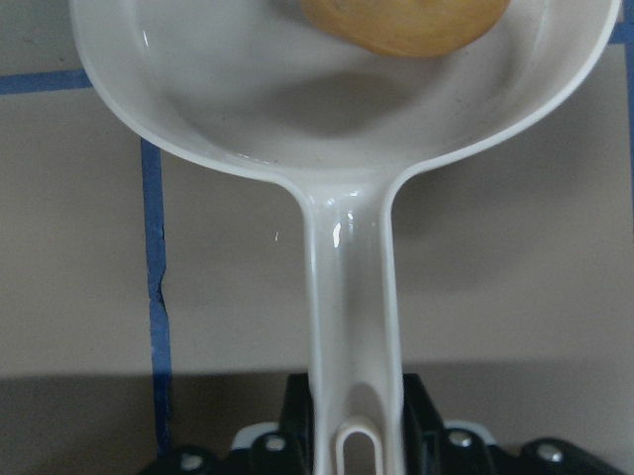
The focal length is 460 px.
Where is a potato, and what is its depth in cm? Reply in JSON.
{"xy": [407, 19], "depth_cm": 18.9}
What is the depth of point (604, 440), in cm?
22.1
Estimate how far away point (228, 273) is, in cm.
23.6
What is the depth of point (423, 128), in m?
0.219
